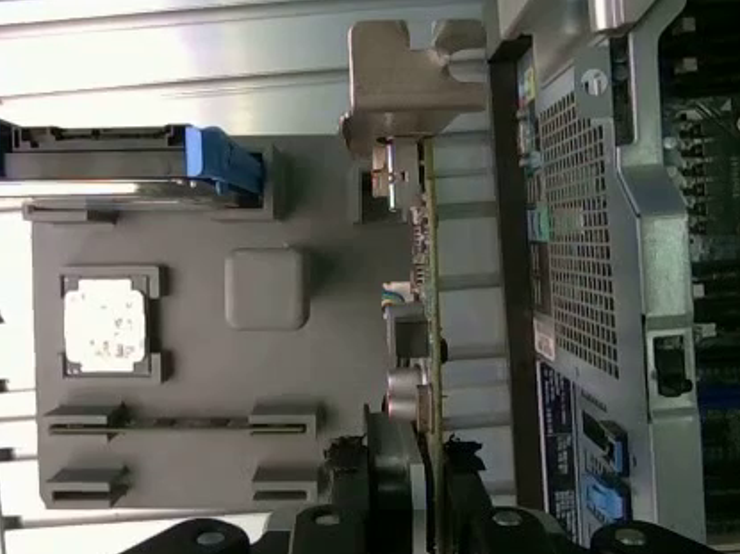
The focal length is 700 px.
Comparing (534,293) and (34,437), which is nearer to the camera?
(534,293)

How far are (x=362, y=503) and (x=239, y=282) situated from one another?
0.473ft

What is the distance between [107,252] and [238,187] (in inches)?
5.06

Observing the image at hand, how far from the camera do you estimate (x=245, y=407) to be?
1.285 feet

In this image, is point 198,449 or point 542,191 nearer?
point 542,191

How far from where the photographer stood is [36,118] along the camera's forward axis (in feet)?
1.285

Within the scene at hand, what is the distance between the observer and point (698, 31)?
1.172 ft

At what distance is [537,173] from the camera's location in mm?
345

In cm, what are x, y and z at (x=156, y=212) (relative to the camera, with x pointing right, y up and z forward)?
(-11.8, 3.6, 38.5)

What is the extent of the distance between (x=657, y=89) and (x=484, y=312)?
182mm

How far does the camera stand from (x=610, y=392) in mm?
262

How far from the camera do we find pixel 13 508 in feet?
1.325

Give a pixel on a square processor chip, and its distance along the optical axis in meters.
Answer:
(111, 325), 0.374 meters

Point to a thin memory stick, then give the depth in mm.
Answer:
(182, 424), 378 mm

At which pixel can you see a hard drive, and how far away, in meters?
(90, 155), 0.237 meters

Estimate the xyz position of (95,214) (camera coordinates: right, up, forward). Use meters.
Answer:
(-0.140, 0.032, 0.356)

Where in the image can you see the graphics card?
(427,271)

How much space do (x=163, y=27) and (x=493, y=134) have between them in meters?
0.192

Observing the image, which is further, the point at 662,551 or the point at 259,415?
the point at 259,415

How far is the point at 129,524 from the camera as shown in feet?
1.325

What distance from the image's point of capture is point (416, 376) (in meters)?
0.154
